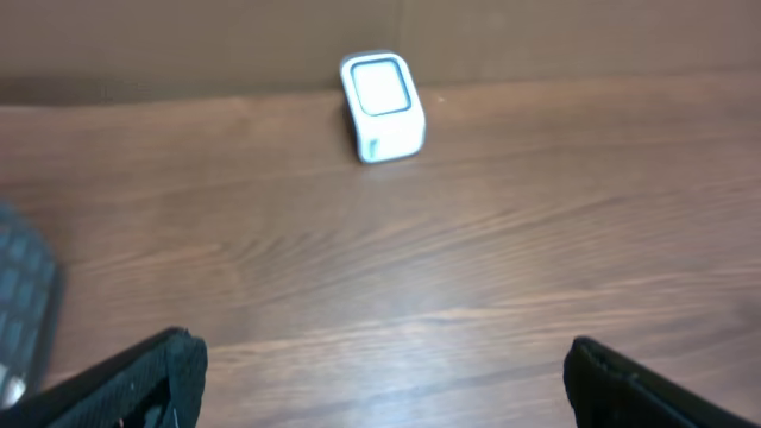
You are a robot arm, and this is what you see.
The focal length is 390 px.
**Question:** For the basket at column 21, row 312, what's the left/right correction for the gripper?
**Answer:** Left: 303 millimetres

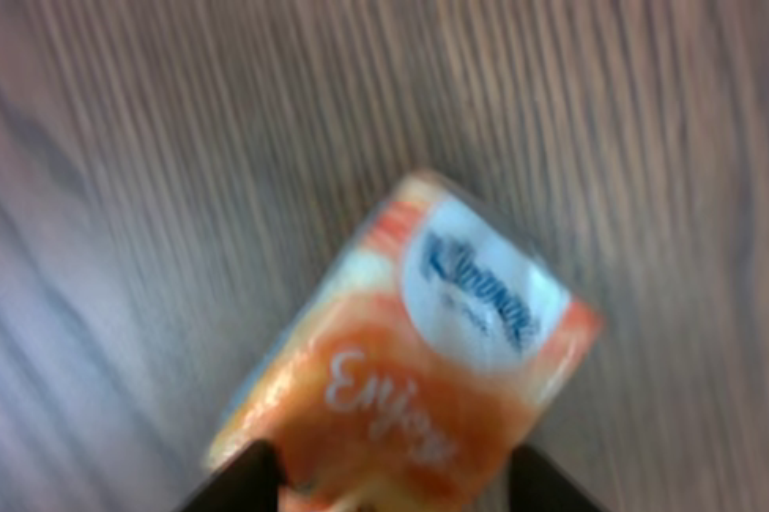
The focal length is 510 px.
**Question:** For the orange tissue pack at column 412, row 371, what's the left/right correction for the gripper?
**Answer:** Right: 1 millimetre

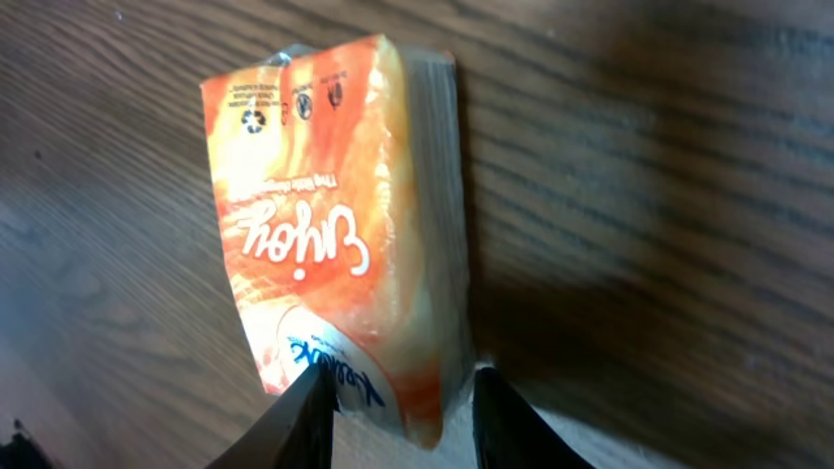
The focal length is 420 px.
**Question:** For the pack at column 344, row 235, what's the left/right correction for the gripper?
**Answer:** Left: 12 millimetres

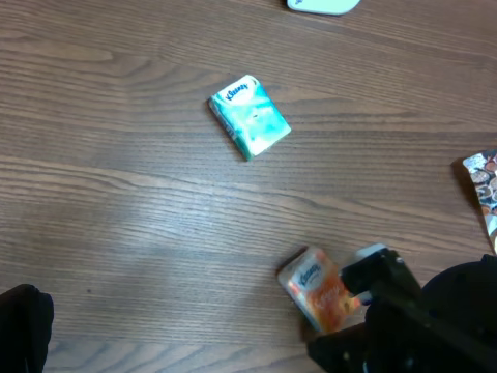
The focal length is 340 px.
**Question:** For the orange packet at column 319, row 295, what's the left/right correction for the gripper?
**Answer:** Right: 111 millimetres

